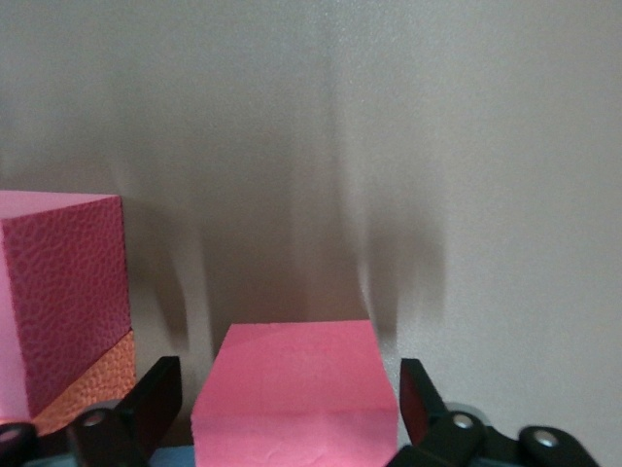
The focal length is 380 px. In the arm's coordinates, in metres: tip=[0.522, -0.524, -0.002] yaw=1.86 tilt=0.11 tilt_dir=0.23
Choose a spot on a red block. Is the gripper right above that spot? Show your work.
Red block: at (296, 390)
Going straight down, the gripper lands at: (291, 374)
Offset right in the picture ≈ 0.006 m
Offset up in the picture ≈ 0.023 m (as if seen from straight overhead; perspective puts the point's pixel below the landing spot)
Picture right, in the arm's axes = (cos(yaw), sin(yaw)) = (cos(1.86), sin(1.86)) = (-0.285, 0.958)
Picture up, in the arm's axes = (-sin(yaw), cos(yaw)) = (-0.958, -0.285)
Move = offset right · picture right + offset up · picture up = 0.006 · (-0.285, 0.958) + 0.023 · (-0.958, -0.285) = (-0.024, -0.001) m
Target = tip + move = (0.522, -0.524) + (-0.024, -0.001) = (0.498, -0.525) m
Distance to move = √((-0.024)² + (-0.001)²) = 0.024 m
Lined up (within 0.02 m)? 0.024 ≥ 0.02, so no
